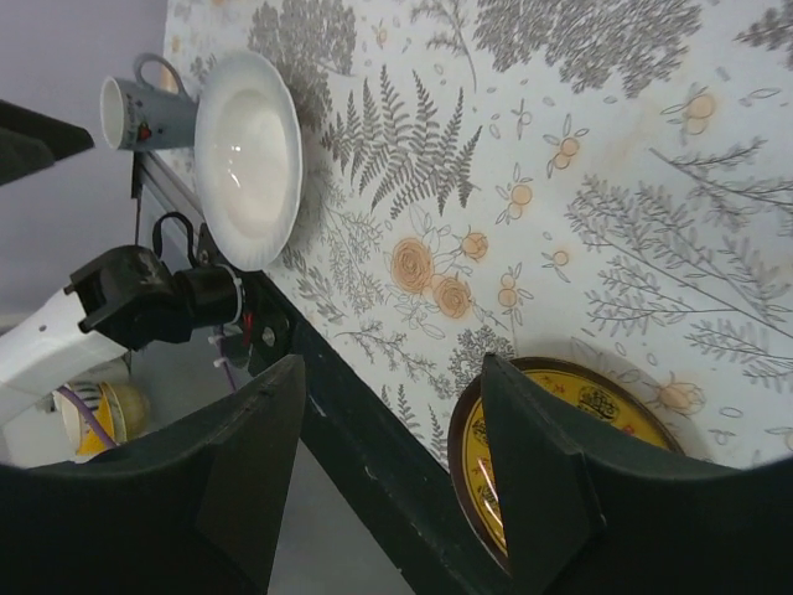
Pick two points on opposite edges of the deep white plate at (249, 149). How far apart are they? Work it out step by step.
True size ≈ 17.8 cm
Edge pixels: (249, 52), (249, 269)
Size in the image = 269 − 52 = 217 px
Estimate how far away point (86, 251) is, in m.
0.701
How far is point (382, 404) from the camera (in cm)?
39.4
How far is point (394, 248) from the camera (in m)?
0.355
